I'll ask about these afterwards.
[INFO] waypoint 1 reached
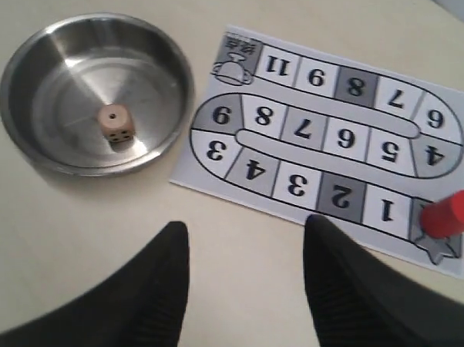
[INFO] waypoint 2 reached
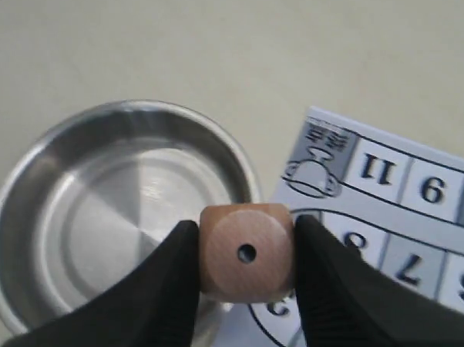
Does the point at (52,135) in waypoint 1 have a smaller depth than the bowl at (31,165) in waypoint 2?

no

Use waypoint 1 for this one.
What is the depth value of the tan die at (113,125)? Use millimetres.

360

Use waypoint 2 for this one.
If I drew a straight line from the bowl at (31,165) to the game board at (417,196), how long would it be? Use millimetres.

293

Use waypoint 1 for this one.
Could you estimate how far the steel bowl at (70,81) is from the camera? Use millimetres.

403

